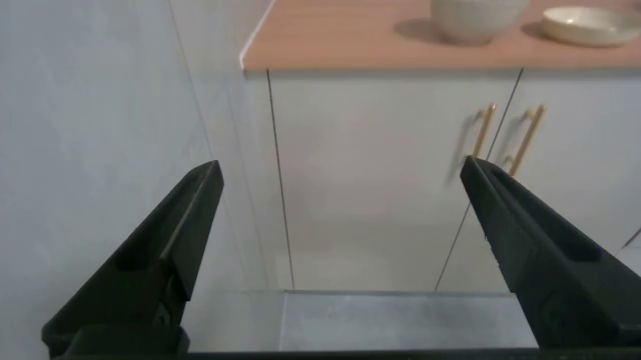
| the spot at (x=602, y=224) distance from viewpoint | 715 millimeters |
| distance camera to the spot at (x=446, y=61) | 456 millimeters |
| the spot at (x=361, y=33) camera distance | 540 millimeters |
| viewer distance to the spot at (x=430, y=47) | 488 millimeters |
